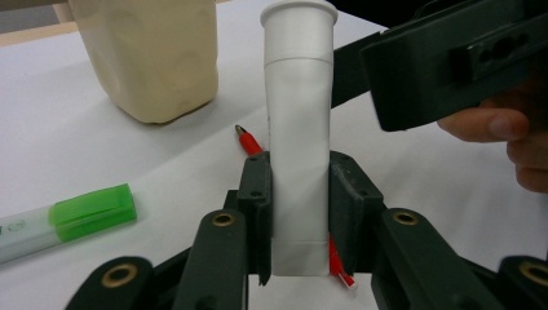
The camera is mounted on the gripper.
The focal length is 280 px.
Measured across, the bright green cap near (x=101, y=209) comes to 2 cm.
Seen from the camera, of the bright green cap near (x=101, y=209) and the red pen near (x=248, y=142) the further one is the red pen.
